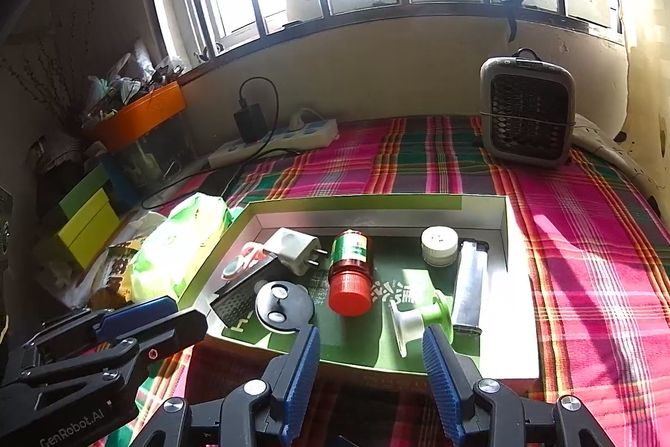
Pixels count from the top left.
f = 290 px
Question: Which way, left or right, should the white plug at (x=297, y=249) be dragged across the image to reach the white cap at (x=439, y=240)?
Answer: Right.

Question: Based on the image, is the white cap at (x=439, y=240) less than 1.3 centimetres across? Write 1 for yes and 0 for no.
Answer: 0

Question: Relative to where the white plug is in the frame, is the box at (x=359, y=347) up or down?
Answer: Down.

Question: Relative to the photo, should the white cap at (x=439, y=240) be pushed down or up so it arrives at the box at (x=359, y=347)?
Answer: Down.

